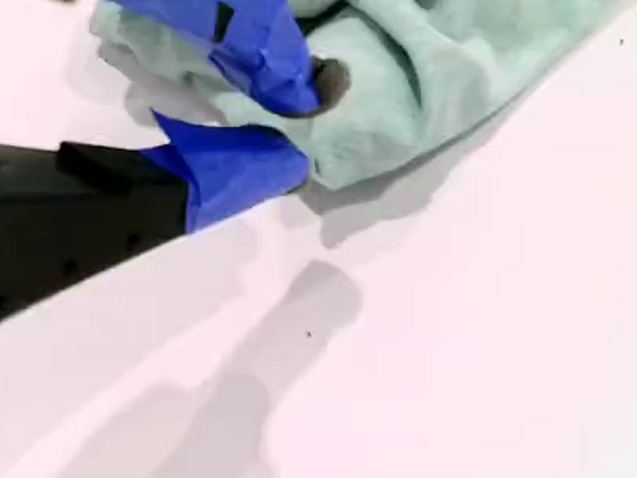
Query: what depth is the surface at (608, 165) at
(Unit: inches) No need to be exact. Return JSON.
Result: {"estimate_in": 5}
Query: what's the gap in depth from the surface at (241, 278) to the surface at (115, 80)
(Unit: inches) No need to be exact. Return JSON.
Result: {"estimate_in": 2}
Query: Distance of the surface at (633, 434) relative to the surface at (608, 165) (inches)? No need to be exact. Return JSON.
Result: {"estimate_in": 2}
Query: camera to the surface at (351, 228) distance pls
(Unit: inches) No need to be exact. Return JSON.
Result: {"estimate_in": 5}
